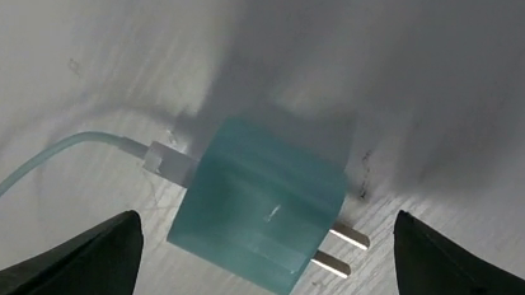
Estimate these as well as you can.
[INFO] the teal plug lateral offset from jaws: Left by 0.001 m.
